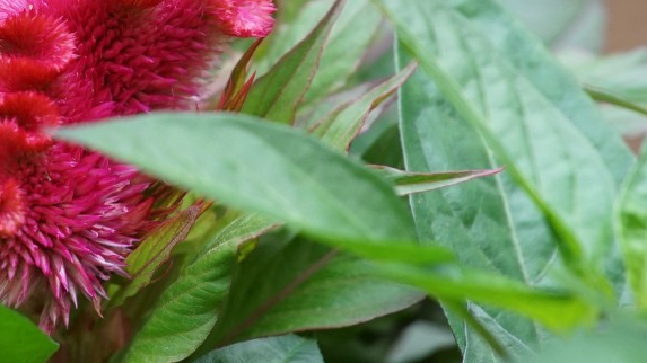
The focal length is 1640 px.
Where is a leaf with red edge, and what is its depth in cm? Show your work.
Location: (302, 291)
Edge pixels: (227, 298), (419, 291)
Size in pixels = √((419 - 227)² + (298 - 291)²) = 192 px
Real size ≈ 3.2 cm
Depth = focal length × real size / size in pixels = 1640 × 3.2 / 192 = 27.3 cm
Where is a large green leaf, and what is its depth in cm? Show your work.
Location: (307, 197)
Edge pixels: (63, 130), (587, 319)
Size in pixels = √((587 - 63)² + (319 - 130)²) = 557 px
Real size ≈ 7.0 cm
Depth = focal length × real size / size in pixels = 1640 × 7.0 / 557 = 20.6 cm
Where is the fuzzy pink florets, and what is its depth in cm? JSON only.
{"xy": [79, 37], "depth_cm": 24.7}
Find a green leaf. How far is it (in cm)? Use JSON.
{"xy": [497, 130], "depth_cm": 23.9}
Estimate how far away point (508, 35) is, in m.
0.262
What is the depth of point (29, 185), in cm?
24.0
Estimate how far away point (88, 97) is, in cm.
24.7
